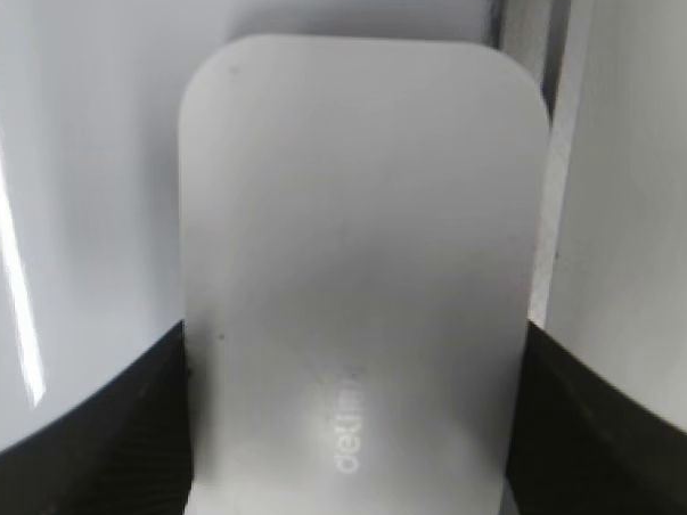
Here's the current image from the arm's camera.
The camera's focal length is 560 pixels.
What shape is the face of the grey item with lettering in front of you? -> rectangle with rounded corners
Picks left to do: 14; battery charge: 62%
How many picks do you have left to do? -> 14 picks
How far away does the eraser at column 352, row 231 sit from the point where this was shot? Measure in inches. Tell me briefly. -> It's roughly 3.7 inches from the lens.
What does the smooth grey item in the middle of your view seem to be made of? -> plastic
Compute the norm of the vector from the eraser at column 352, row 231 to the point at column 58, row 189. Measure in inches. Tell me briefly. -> approx 3.1 inches
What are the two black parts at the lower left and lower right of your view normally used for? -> gripping objects
